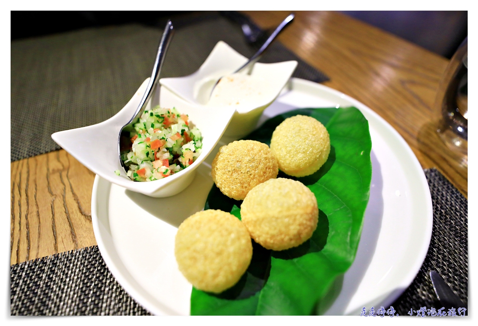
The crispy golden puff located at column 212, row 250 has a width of 2.0 inches.
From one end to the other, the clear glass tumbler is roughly 5.0 inches.
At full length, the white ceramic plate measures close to 9.8 inches.
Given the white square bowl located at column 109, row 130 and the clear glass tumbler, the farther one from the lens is the clear glass tumbler.
